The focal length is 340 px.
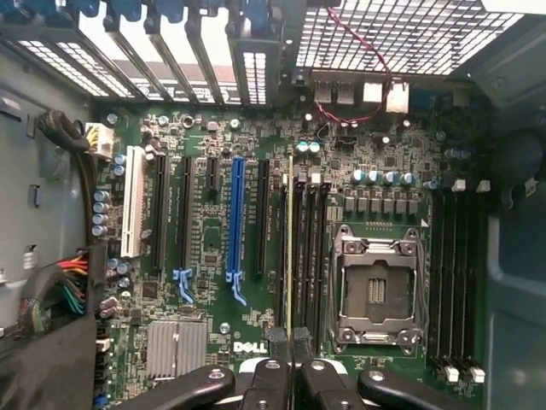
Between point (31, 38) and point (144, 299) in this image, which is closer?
point (31, 38)

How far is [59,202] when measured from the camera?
0.24 meters

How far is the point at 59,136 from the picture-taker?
21.2 cm

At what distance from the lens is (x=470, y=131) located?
28.0 cm

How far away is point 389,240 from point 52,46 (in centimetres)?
26.2

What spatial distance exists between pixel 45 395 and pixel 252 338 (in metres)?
0.14

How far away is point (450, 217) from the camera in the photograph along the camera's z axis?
10.80 inches

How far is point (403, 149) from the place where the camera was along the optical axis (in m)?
0.28

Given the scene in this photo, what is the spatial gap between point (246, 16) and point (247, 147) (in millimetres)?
124

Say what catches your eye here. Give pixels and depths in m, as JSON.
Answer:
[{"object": "CPU socket", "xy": [375, 290], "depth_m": 0.272}]

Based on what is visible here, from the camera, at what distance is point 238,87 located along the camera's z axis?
233 mm

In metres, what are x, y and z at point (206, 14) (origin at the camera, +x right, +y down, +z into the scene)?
(-0.033, -0.097, 0.167)

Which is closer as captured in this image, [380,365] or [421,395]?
[421,395]

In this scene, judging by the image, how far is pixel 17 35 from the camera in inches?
6.87

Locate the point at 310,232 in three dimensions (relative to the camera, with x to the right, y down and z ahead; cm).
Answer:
(3.1, 1.9, 27.3)

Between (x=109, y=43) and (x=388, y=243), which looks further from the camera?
(x=388, y=243)

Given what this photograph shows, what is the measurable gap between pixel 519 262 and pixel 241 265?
210mm

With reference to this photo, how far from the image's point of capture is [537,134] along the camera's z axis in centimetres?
22.7
